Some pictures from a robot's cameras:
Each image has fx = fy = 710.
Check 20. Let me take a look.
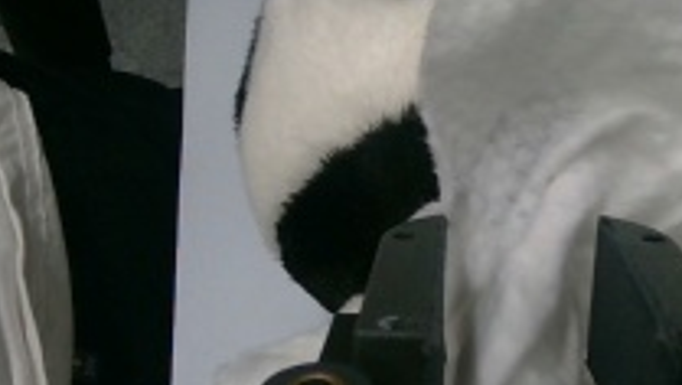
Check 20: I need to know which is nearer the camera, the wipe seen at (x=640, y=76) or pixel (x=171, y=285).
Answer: wipe seen at (x=640, y=76)
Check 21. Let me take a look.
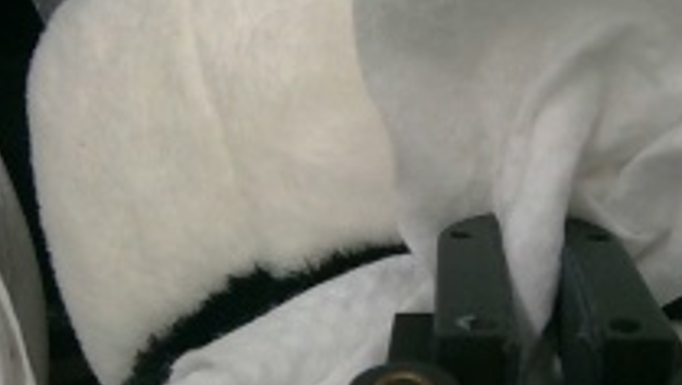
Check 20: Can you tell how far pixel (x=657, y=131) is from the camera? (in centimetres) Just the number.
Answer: 10
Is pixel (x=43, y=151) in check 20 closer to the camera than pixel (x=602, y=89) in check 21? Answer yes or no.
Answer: no
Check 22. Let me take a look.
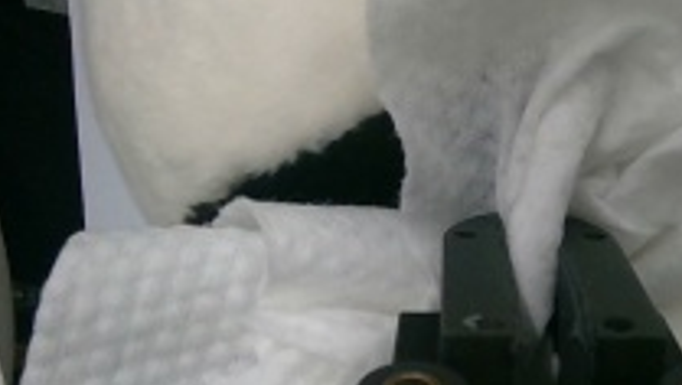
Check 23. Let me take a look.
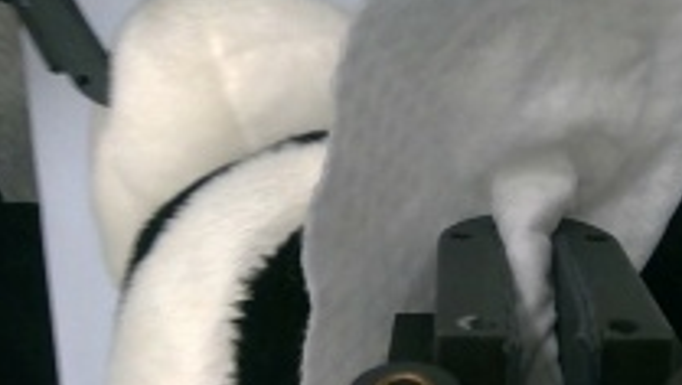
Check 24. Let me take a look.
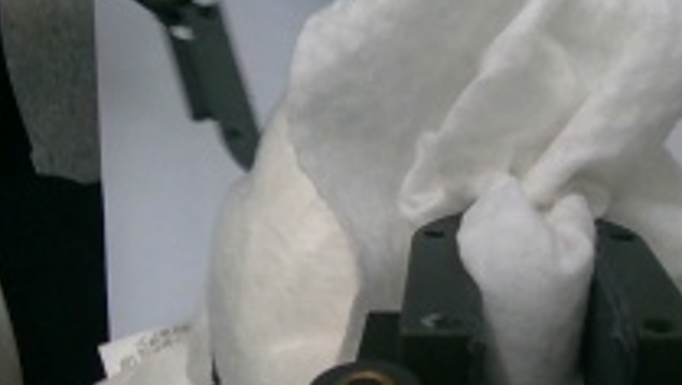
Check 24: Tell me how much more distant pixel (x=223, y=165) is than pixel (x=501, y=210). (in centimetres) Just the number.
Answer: 29
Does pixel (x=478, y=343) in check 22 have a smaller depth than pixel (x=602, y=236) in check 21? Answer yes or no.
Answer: yes
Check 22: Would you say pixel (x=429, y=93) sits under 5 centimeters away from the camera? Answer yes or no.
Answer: no
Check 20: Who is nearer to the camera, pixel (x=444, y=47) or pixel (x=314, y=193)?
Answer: pixel (x=444, y=47)
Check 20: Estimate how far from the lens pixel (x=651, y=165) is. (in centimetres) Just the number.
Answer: 10
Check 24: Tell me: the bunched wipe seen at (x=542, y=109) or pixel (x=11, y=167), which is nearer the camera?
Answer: bunched wipe seen at (x=542, y=109)
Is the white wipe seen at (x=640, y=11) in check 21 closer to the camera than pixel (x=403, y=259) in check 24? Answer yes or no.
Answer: yes
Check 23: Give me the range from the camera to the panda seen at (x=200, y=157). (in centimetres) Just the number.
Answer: 18
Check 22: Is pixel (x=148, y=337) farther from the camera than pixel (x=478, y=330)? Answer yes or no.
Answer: yes
